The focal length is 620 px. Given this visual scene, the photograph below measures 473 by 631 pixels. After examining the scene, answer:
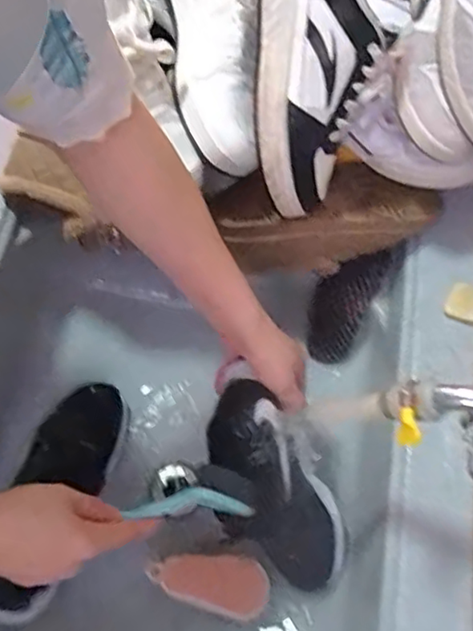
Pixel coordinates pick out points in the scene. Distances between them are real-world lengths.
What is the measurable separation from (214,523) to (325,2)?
1.784 feet

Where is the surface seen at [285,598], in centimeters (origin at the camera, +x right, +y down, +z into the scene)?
(5.3, 30.9, 67.4)

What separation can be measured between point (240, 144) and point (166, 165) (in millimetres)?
116

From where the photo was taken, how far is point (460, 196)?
2.569 feet

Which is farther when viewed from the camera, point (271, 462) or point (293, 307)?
point (293, 307)

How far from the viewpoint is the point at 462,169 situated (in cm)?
61.6

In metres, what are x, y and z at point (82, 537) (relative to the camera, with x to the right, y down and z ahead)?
(-0.115, 0.166, 0.468)

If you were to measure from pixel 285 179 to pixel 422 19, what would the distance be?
0.668 feet

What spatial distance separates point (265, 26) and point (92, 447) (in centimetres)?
51.4

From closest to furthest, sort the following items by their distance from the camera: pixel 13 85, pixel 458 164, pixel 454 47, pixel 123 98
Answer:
1. pixel 13 85
2. pixel 123 98
3. pixel 454 47
4. pixel 458 164

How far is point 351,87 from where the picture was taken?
1.841 ft

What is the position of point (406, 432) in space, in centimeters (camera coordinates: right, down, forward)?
(11.2, 7.7, 40.4)

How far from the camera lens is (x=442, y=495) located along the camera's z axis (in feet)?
1.86

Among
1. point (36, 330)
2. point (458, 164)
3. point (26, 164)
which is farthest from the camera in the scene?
point (36, 330)

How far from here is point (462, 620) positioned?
1.723 ft

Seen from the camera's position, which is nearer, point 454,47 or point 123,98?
point 123,98

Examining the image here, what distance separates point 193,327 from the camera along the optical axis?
83.7 centimetres

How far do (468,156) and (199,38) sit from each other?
0.952 ft

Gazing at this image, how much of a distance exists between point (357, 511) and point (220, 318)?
0.30 meters

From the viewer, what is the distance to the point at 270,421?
58.5cm

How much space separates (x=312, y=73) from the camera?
55.2 cm

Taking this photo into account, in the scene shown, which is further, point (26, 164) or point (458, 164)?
point (26, 164)

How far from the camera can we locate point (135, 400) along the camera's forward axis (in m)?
0.80
